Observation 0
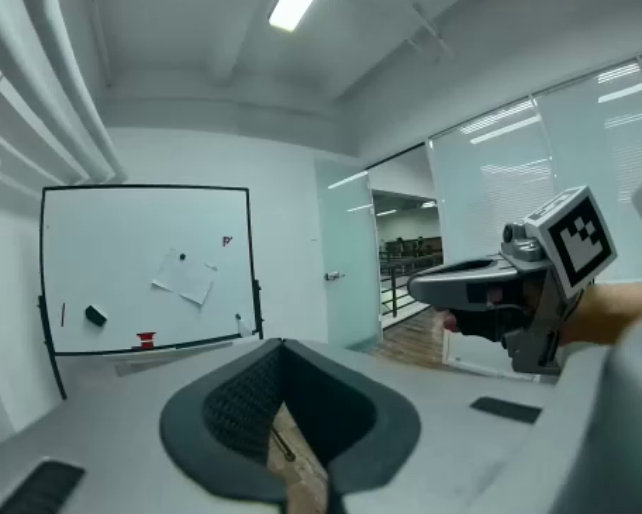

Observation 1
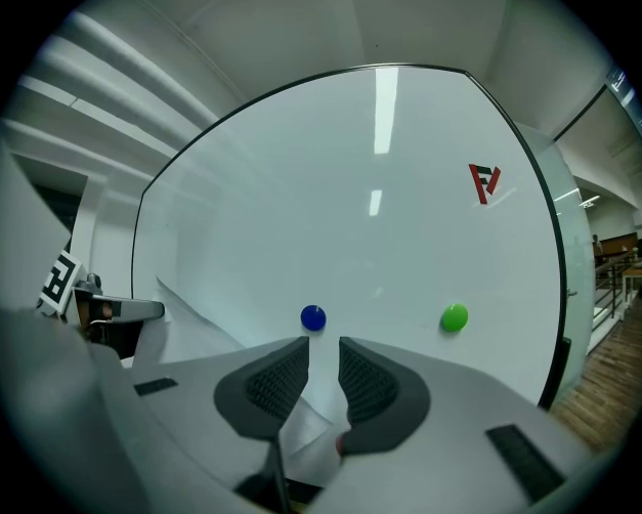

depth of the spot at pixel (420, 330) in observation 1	0.13 meters
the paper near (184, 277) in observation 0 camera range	0.98 meters
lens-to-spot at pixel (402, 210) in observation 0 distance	3.28 meters
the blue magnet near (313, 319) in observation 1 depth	0.16 meters
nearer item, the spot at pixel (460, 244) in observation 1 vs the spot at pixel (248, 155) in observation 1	The spot at pixel (460, 244) in observation 1
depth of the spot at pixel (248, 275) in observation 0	1.21 meters
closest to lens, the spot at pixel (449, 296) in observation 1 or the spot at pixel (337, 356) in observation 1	The spot at pixel (449, 296) in observation 1
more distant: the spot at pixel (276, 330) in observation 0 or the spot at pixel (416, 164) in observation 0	The spot at pixel (416, 164) in observation 0
